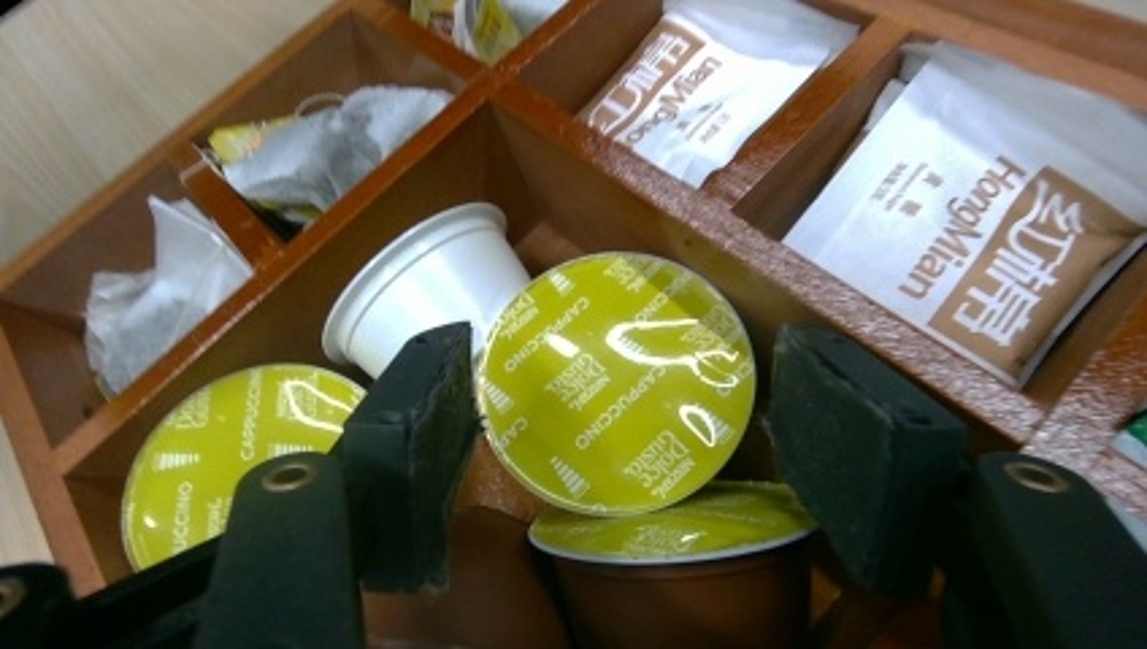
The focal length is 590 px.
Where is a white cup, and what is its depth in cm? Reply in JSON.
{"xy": [445, 277], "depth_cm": 12.0}
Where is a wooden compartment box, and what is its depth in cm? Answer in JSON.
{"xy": [507, 152], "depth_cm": 14.8}
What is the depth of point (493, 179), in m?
0.151
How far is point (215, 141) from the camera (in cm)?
15.5
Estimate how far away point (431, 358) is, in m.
0.084
